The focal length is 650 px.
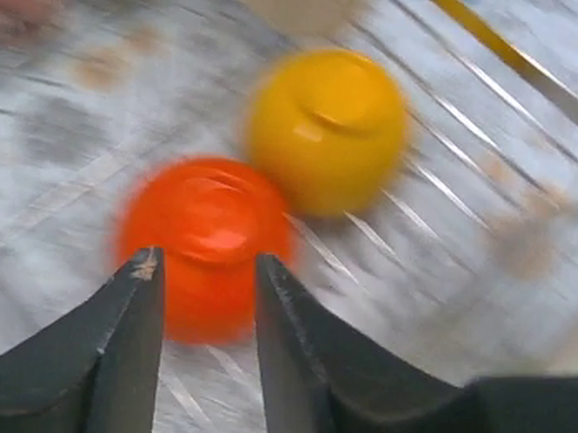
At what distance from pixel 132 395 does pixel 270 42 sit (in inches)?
16.48

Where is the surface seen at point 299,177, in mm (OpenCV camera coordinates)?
(6, -23, 376)

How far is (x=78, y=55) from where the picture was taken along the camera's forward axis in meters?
0.450

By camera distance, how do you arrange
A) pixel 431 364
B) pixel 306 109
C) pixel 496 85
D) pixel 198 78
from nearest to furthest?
pixel 306 109, pixel 431 364, pixel 198 78, pixel 496 85

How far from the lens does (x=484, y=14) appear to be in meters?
0.525

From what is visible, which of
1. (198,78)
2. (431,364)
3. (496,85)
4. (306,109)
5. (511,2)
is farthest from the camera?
(511,2)

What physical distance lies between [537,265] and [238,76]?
0.239m

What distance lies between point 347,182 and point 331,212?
0.029 meters

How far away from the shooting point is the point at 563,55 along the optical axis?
1.707ft

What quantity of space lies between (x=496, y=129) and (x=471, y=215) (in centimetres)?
7.4

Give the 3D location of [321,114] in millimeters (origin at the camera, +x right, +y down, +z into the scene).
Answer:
(17, -56, 361)

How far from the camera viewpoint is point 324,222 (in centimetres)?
43.1

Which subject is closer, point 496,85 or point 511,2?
point 496,85

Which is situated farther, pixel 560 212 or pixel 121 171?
pixel 560 212

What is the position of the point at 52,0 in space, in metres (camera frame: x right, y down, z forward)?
(-0.156, -0.143, 0.408)

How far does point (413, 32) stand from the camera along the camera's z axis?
506 mm

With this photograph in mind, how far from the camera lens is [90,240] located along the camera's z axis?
0.399 m

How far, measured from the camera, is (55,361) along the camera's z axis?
8.1 cm

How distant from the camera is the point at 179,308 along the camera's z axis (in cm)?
32.7

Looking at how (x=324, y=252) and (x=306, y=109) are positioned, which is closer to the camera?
(x=306, y=109)

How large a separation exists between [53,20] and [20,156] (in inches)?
4.07

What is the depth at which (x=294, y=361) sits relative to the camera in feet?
0.292

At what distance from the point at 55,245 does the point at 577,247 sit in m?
0.342
